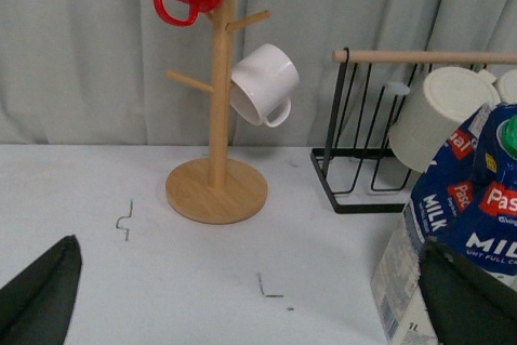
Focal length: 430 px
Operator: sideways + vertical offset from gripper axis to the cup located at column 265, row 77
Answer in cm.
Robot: 6.0 centimetres to the right; 9.7 centimetres down.
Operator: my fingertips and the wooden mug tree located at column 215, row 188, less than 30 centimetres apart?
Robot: Nope.
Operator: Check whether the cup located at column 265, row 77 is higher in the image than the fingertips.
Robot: Yep.
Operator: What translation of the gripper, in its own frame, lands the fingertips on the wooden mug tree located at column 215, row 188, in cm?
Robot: 0.8 centimetres to the right; 23.5 centimetres down; 35.4 centimetres forward.
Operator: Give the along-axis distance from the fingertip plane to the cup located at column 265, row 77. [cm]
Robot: 36.6 centimetres.
